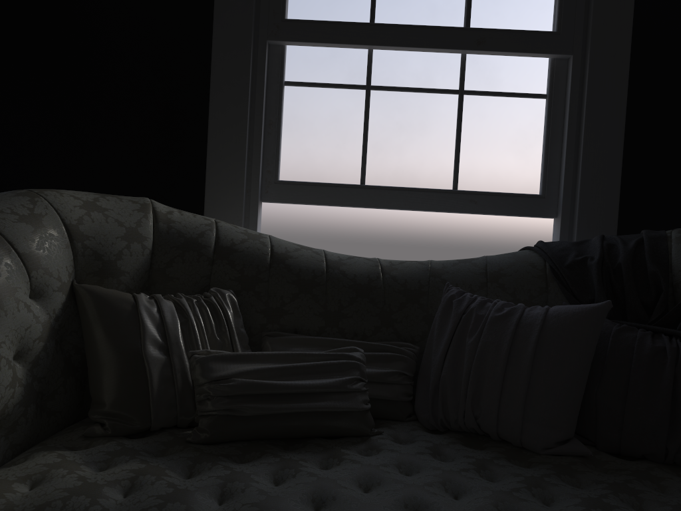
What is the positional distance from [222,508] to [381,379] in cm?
74

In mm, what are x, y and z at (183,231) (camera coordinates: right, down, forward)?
(-559, -126, 2095)

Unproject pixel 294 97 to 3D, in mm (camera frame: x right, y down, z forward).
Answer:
(-211, -787, 2735)

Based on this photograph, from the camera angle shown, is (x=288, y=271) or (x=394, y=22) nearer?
(x=288, y=271)

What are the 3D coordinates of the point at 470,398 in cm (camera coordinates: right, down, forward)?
(38, 38, 173)

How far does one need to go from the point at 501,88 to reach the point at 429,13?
0.47 m

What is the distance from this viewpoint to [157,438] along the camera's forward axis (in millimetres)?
1591

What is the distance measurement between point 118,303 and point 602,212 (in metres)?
2.04

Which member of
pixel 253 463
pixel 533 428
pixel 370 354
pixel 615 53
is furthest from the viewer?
pixel 615 53

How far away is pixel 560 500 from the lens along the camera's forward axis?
4.50ft

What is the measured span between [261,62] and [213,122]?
0.35m

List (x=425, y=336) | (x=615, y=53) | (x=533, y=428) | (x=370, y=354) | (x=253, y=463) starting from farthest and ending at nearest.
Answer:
1. (x=615, y=53)
2. (x=425, y=336)
3. (x=370, y=354)
4. (x=533, y=428)
5. (x=253, y=463)

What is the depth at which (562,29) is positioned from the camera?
261cm

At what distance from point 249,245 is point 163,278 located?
12.9 inches

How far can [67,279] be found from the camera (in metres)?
1.77

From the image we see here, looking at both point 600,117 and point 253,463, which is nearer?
point 253,463

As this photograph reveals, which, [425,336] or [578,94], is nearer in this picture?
[425,336]

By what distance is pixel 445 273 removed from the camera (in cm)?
218

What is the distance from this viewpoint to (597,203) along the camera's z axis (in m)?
2.60

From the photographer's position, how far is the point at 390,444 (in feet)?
5.40

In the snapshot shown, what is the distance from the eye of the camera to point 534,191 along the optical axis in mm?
2719

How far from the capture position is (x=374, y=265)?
221cm

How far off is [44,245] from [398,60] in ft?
5.76
